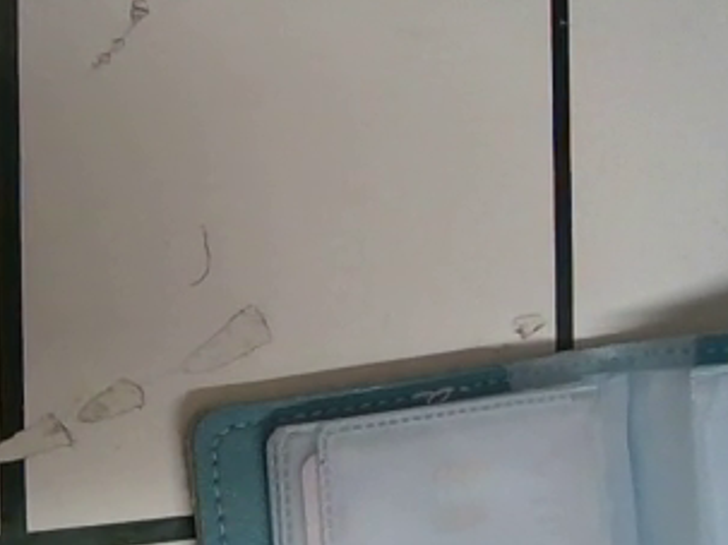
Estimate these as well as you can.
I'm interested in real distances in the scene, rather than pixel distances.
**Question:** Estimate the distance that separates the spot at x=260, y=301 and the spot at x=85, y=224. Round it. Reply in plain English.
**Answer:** Just about 0.03 m.

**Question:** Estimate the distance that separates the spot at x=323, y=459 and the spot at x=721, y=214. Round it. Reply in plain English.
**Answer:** Just about 0.10 m.

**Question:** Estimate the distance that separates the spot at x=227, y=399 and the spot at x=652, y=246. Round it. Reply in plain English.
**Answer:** Just about 0.09 m.

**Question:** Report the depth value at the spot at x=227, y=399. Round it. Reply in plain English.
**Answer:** The spot at x=227, y=399 sits about 0.15 m away.

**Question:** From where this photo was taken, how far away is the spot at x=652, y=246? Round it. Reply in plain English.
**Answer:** Estimated at 0.19 m.

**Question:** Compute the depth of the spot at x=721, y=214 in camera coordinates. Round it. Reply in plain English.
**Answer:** Its depth is about 0.20 m.

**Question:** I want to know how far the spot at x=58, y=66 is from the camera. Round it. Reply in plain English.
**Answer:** Depth: 0.14 m.

